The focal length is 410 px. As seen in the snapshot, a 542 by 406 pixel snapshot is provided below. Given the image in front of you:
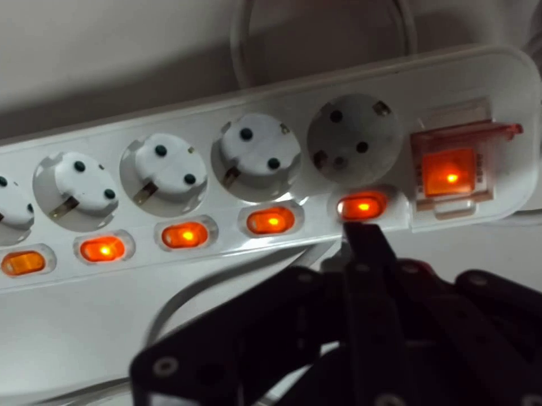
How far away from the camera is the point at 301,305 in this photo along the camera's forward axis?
4.43 inches

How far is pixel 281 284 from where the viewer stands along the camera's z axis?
0.116 meters

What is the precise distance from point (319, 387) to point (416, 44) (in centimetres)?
17.9

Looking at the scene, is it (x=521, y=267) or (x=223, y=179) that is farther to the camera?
(x=521, y=267)

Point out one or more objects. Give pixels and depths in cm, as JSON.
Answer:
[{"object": "end small switch", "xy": [363, 207], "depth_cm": 18.5}, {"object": "large main switch", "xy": [449, 172], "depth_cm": 17.5}]

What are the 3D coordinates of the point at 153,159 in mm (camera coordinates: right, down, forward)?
(-56, -21, 201)

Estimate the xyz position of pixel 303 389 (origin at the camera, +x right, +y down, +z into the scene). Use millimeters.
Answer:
(7, 37, 83)

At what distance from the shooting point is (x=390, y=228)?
0.189 m

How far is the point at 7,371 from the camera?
0.962 feet

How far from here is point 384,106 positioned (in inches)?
6.71

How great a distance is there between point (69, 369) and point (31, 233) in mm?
137

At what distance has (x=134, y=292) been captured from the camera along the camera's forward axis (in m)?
0.268

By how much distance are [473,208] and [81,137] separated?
17.4 centimetres

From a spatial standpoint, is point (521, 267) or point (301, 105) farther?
point (521, 267)

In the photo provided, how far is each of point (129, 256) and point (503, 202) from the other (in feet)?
0.578

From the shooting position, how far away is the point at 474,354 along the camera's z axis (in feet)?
0.269

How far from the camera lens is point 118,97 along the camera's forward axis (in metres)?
0.223

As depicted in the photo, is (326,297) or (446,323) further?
(326,297)
